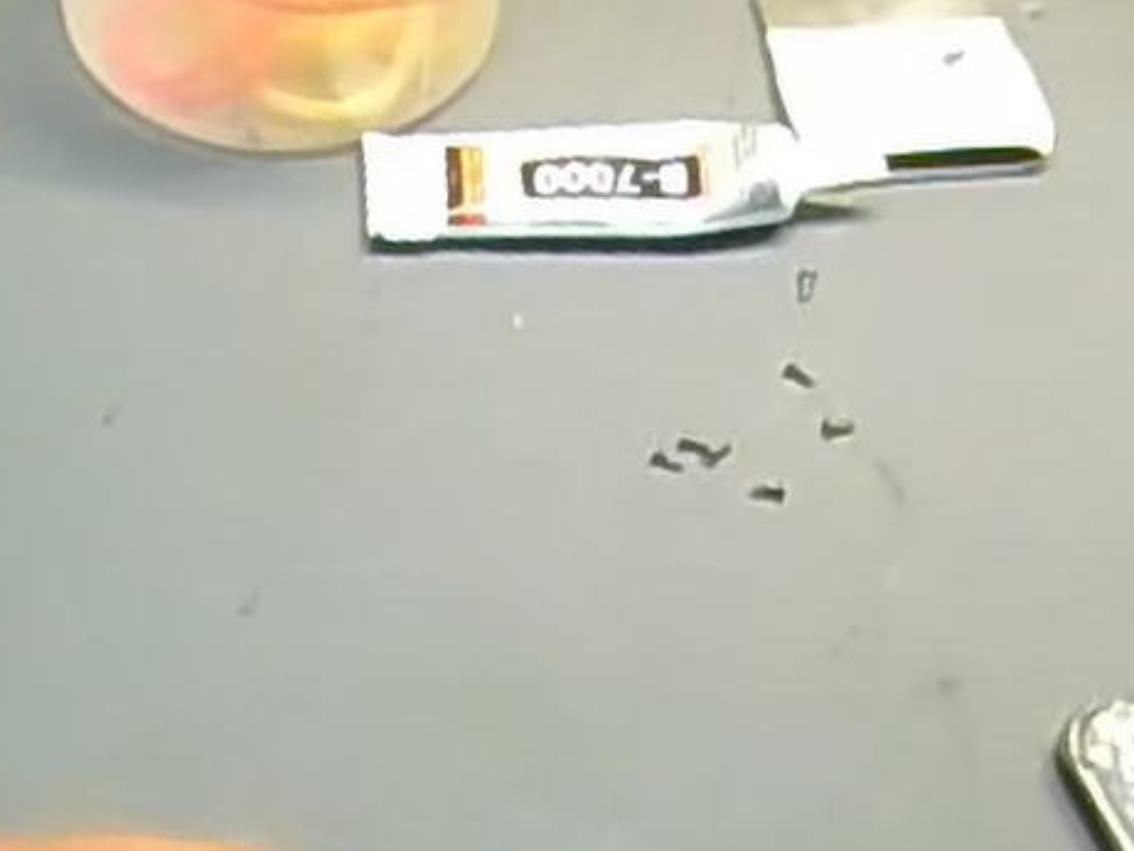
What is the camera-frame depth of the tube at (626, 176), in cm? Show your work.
Edges: (361, 196), (887, 169)
True size across the line of sight: about 7.1 cm
Size in pixels = sqrt((887 - 361)^2 + (196 - 169)^2) = 527 px
Focal length: about 1870 px
Depth = focal length * true size / size in pixels = 1870 * 7.1 / 527 = 25.2 cm
